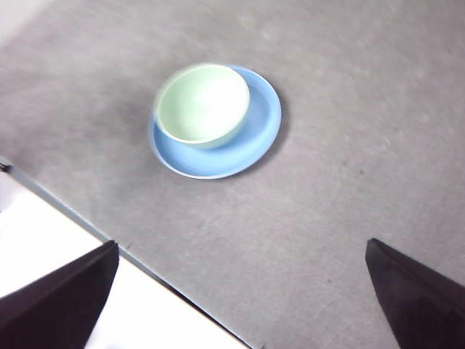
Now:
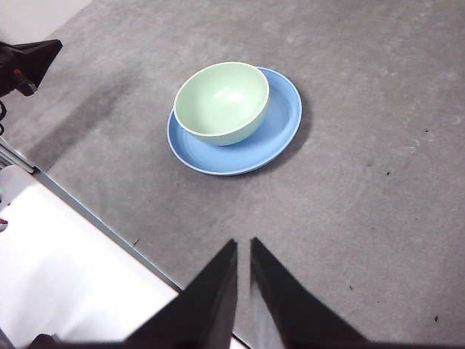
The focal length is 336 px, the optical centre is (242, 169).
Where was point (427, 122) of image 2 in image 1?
[398, 121]
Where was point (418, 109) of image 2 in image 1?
[389, 108]
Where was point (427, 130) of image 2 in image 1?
[397, 129]
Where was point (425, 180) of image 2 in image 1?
[394, 178]
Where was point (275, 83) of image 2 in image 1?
[254, 83]
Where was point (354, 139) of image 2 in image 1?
[331, 139]
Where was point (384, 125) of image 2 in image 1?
[358, 124]
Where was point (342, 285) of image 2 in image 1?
[322, 278]
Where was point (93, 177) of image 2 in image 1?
[80, 183]
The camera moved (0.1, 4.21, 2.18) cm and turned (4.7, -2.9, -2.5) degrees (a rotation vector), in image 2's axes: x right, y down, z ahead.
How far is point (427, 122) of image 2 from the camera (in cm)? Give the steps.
Same point in image 1: (398, 121)
Lens distortion: small
With the camera's turn undone = (398, 121) rotated by (-4.7, 2.9, 2.5) degrees = (419, 155)
Shift in y = 155 - 122 = 33 px
Pixels from centre = 155 - 169 = -14 px
Depth = (focal length · move down - pixels from centre · move ahead) / shift = (336 · 4.21 - (-14) · 2.18) / 33 = (1414.56 - (-30.52)) / 33 = 1445.08 / 33 = 43.8 cm
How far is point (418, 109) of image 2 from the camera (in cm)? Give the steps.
Same point in image 1: (389, 108)
Lens distortion: small
With the camera's turn undone = (389, 108) rotated by (-4.7, 2.9, 2.5) degrees = (410, 142)
Shift in y = 142 - 109 = 33 px
Pixels from centre = 142 - 169 = -27 px
Depth = (focal length · move down - pixels from centre · move ahead) / shift = (336 · 4.21 - (-27) · 2.18) / 33 = (1414.56 - (-58.86)) / 33 = 1473.42 / 33 = 44.6 cm
